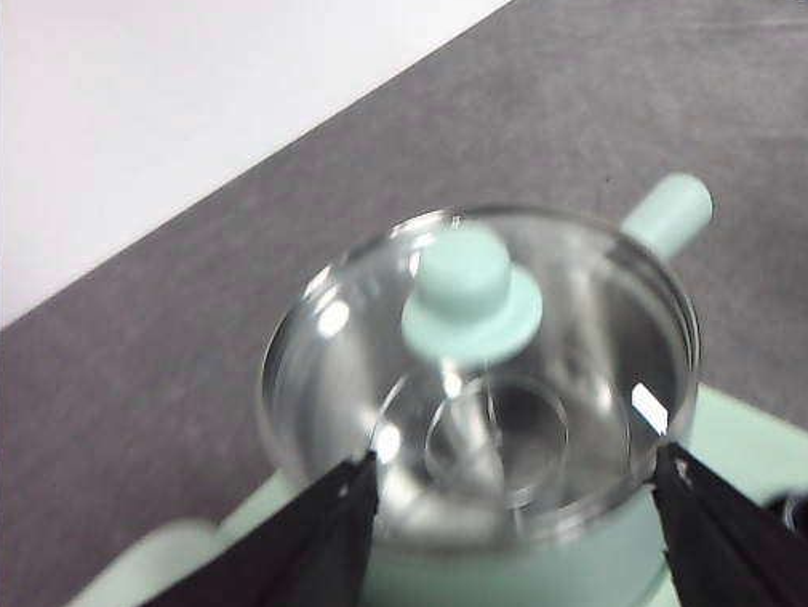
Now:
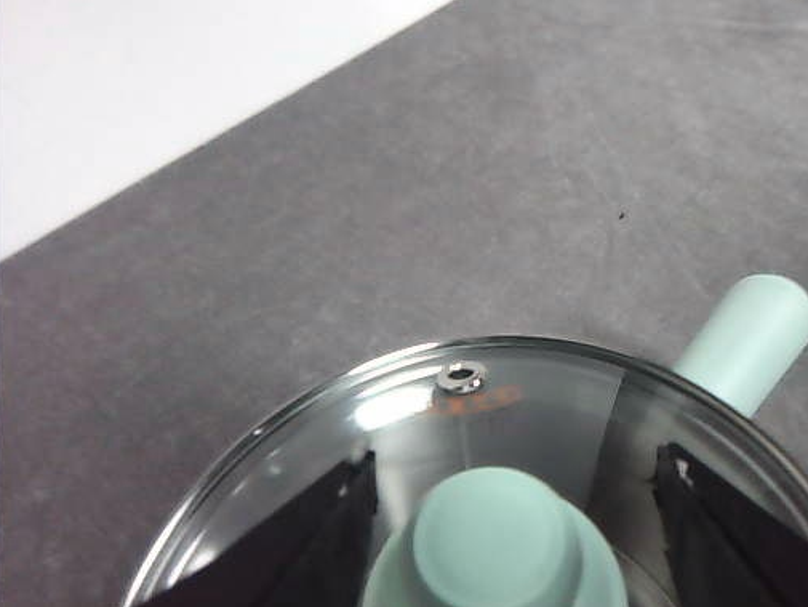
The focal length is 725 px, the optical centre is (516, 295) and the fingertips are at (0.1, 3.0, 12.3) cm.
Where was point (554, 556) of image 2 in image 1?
[497, 271]
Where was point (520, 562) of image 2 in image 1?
[479, 273]
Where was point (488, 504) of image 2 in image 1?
[462, 250]
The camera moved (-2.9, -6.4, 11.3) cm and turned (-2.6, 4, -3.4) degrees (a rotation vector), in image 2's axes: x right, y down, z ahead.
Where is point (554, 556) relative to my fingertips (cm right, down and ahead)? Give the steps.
Match in image 1: (497, 271)
Lens distortion: small
Without the rotation = (497, 271) rotated by (2.6, -4, 3.4) degrees = (449, 235)
Parallax in y = 235 − 556 = -321 px
Pixels from centre = 235 − 295 = -60 px
Depth = (focal length × move down − pixels from centre × move ahead) ÷ parallax = (725 × (-6.4) − (-60) × 11.3) ÷ (-321) = (-4640 − (-678)) ÷ (-321) = -3962 ÷ (-321) = 12.3 cm
Right of the camera = (x − centre x) × depth ÷ focal length = (554 − 516) × 12.3 ÷ 725 = 0.6 cm
Down from the camera = (y − centre y) × depth ÷ focal length = (556 − 295) × 12.3 ÷ 725 = 4.4 cm
From the fingertips = (right, down, depth) − fingertips = (0.6, 4.4, 12.3) − (0.1, 3.0, 12.3) = (0.5, 1.4, 0.0) cm
Between the fingers? maybe
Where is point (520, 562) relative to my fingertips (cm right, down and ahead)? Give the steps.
Match in image 1: (479, 273)
Lens distortion: small
Without the rotation = (479, 273) rotated by (2.6, -4, 3.4) degrees = (430, 236)
Parallax in y = 236 − 562 = -326 px
Pixels from centre = 236 − 295 = -59 px
Depth = (focal length × move down − pixels from centre × move ahead) ÷ parallax = (725 × (-6.4) − (-59) × 11.3) ÷ (-326) = (-4640 − (-666.7)) ÷ (-326) = -3973.3 ÷ (-326) = 12.2 cm
Right of the camera = (x − centre x) × depth ÷ focal length = (520 − 516) × 12.2 ÷ 725 = 0.1 cm
Down from the camera = (y − centre y) × depth ÷ focal length = (562 − 295) × 12.2 ÷ 725 = 4.5 cm
From the fingertips = (right, down, depth) − fingertips = (0.1, 4.5, 12.2) − (0.1, 3.0, 12.3) = (0.0, 1.5, -0.1) cm
Between the fingers? maybe
